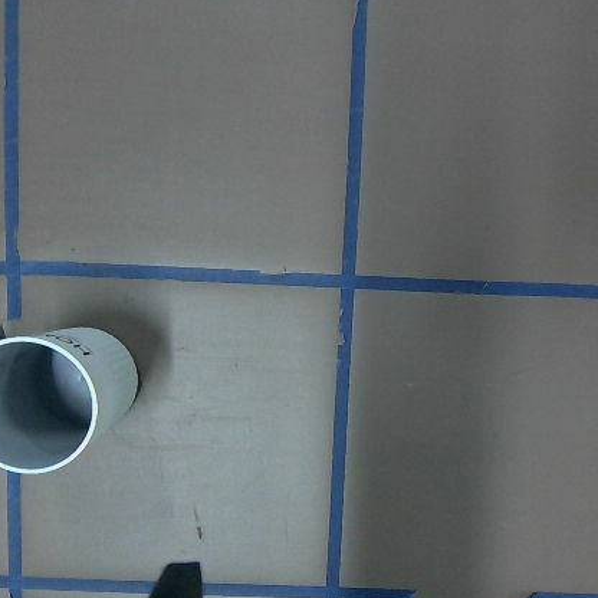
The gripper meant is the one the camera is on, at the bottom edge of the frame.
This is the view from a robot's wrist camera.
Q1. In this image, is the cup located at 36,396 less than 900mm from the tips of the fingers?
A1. Yep.

